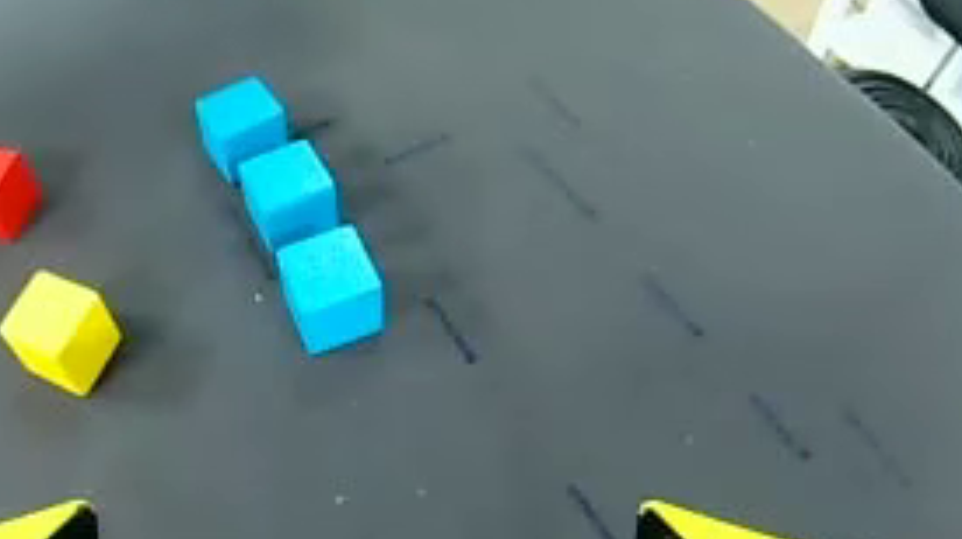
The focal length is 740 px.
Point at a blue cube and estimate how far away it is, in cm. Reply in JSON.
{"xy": [337, 295], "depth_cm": 25.2}
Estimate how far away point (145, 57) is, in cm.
37.6
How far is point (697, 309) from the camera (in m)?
0.28
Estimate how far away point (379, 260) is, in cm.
29.7
